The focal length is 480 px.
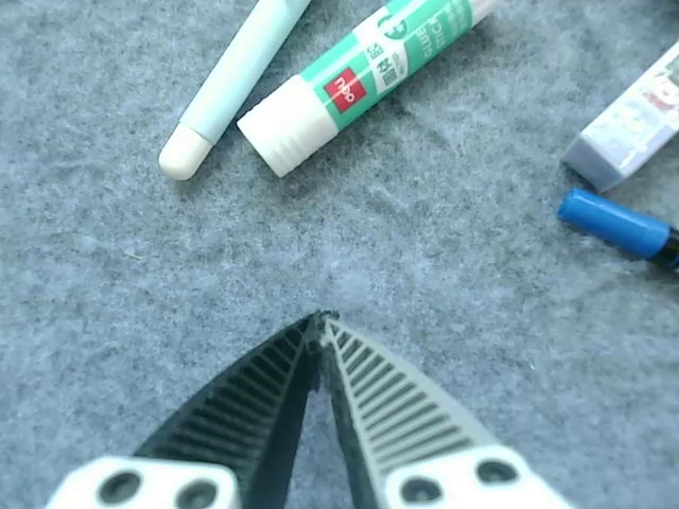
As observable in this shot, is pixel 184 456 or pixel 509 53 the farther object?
pixel 509 53

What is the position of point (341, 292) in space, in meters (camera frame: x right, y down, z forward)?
(0.000, 0.011, 0.137)

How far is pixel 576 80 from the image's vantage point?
0.443 feet

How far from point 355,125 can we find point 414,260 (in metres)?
0.043

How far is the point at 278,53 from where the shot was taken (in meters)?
0.148

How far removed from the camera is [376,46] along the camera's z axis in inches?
4.86

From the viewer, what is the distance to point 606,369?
0.417 ft

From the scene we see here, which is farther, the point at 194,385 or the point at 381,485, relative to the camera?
the point at 194,385

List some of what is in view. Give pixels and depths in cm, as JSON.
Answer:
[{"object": "green-and-white glue stick", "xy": [361, 80], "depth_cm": 12.5}, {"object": "pale blue pen", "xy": [228, 86], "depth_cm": 14.0}]

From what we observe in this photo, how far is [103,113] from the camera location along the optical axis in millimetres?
153

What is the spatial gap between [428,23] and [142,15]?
9.3 centimetres

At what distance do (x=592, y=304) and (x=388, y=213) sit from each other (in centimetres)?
6.0

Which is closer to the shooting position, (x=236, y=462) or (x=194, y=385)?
(x=236, y=462)

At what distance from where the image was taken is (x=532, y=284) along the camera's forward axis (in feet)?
0.430

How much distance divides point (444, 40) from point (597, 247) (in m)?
0.069

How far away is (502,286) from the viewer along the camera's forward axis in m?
0.132

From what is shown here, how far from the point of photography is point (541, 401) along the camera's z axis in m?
0.128

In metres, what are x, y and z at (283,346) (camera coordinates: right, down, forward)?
(-0.013, 0.023, 0.115)
